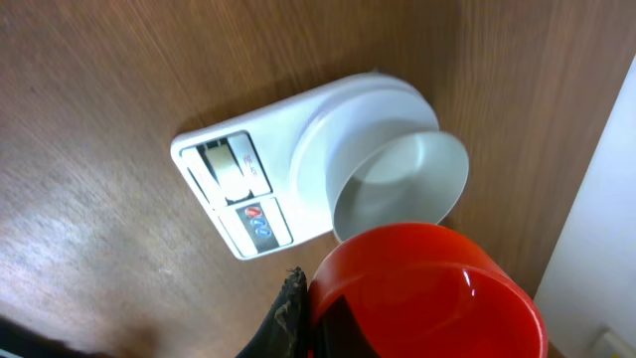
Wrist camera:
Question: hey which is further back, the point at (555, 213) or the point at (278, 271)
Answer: The point at (555, 213)

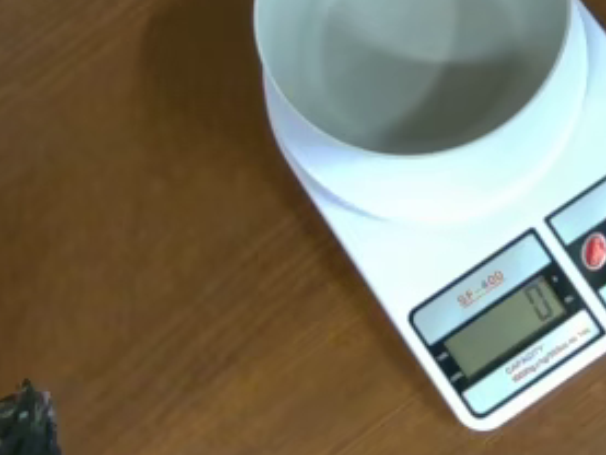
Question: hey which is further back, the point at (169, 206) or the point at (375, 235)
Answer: The point at (169, 206)

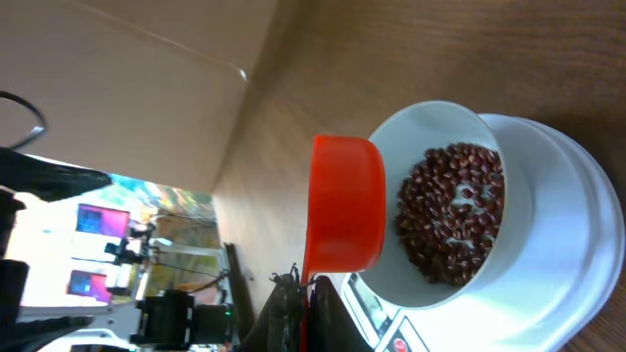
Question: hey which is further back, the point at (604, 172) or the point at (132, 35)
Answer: The point at (132, 35)

